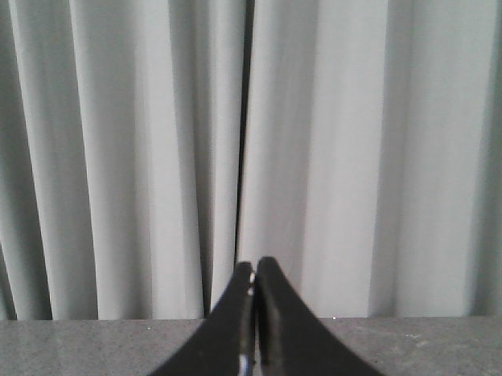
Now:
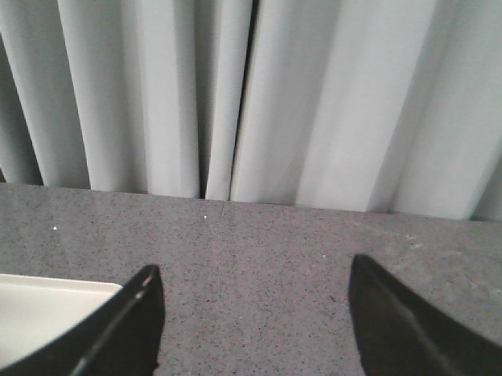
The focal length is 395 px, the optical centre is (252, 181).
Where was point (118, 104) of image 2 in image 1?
[129, 232]
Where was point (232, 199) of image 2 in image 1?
hidden
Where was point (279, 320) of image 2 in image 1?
out of view
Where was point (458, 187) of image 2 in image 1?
[449, 283]
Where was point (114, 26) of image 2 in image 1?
[129, 167]
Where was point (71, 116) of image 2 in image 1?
[85, 249]
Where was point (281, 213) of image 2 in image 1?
hidden
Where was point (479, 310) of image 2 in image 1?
out of view
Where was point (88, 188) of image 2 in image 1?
[95, 318]
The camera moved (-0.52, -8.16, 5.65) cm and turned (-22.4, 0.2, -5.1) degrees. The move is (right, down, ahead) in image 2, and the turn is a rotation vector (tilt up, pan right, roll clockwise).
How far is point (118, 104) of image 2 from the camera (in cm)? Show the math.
In image 1: (129, 232)
Lens distortion: small
Corrected for the turn = (129, 232) rotated by (22.4, -0.2, 5.1) degrees = (126, 63)
Disparity in y = 63 - 104 = -41 px
Pixels from centre = 63 - 181 = -118 px
Depth = (focal length * move down - pixels from centre * move ahead) / disparity = (395 * (-8.16) - (-118) * 5.65) / (-41) = (-3223.2 - (-666.7)) / (-41) = -2556.5 / (-41) = 62.4 cm
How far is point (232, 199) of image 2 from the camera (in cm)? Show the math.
In image 1: hidden, so can't triangulate
Depth by eye ~ 68.6 cm
